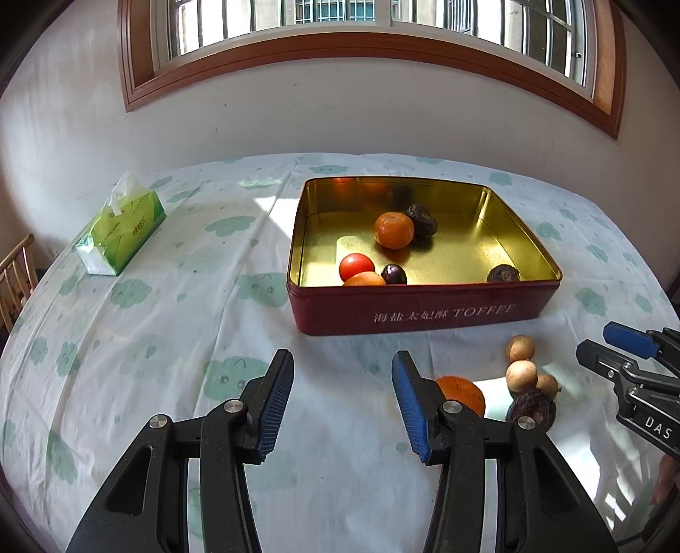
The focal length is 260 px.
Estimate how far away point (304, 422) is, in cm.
15.1
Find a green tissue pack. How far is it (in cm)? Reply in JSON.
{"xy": [121, 229], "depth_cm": 24.7}
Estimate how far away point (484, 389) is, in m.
0.16
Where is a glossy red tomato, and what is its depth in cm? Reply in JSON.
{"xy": [356, 266], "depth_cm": 21.3}
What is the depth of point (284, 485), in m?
0.12
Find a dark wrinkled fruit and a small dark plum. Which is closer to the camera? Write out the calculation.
Dark wrinkled fruit: at (421, 220), depth: about 26.4 cm
Small dark plum: at (393, 275), depth: about 21.1 cm
Depths: 21.1 < 26.4
Closer to the camera: small dark plum
